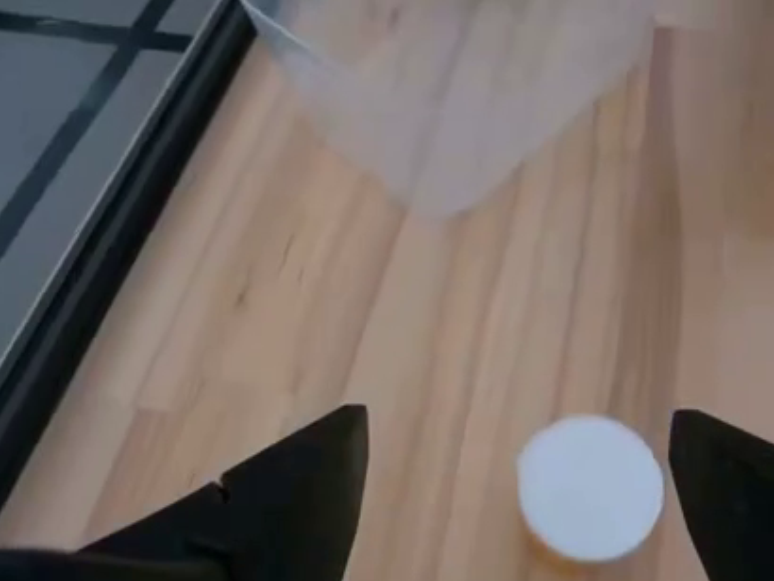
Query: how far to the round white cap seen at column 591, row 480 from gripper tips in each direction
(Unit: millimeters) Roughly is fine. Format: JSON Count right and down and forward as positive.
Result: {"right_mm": 25, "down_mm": 50, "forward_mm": 65}
